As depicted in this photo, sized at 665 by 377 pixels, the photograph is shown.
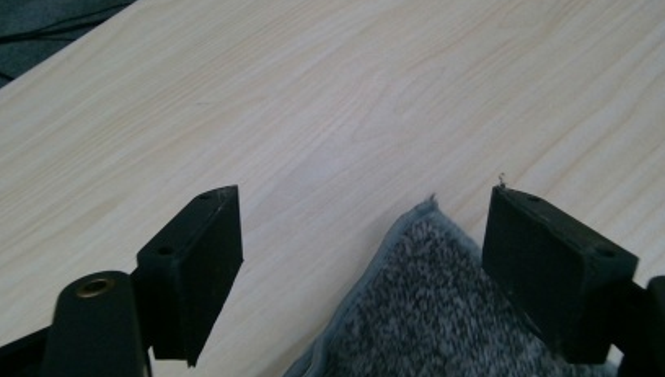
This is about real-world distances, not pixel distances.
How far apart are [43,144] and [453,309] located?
0.750 feet

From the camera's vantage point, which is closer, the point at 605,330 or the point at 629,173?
the point at 605,330

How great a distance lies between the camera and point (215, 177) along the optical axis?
177 millimetres

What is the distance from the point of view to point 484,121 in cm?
17.2

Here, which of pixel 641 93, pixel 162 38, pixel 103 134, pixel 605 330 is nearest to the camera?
pixel 605 330

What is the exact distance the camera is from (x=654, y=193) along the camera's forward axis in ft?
0.497

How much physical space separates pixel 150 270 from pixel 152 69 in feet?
0.583

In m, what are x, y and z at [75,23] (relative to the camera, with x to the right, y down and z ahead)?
(-0.833, -0.534, 1.142)

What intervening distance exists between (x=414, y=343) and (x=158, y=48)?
0.212 m

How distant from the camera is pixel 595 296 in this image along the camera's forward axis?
0.067m

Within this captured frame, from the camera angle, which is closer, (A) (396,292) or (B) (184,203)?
(A) (396,292)

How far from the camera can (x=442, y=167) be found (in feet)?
0.544

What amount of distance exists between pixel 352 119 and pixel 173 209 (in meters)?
0.099

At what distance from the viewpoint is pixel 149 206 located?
0.575 feet

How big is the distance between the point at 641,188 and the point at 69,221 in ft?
0.884

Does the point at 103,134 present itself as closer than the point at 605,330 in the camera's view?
No

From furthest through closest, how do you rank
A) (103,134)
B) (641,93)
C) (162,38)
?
(162,38)
(103,134)
(641,93)

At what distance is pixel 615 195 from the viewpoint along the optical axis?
0.502ft

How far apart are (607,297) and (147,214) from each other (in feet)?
0.589

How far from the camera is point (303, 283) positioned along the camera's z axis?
155 millimetres

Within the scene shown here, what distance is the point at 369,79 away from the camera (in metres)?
0.187

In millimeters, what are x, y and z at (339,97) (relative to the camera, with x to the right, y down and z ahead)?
(4, -48, 185)

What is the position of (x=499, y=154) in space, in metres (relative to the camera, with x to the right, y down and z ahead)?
(0.078, -0.016, 0.165)
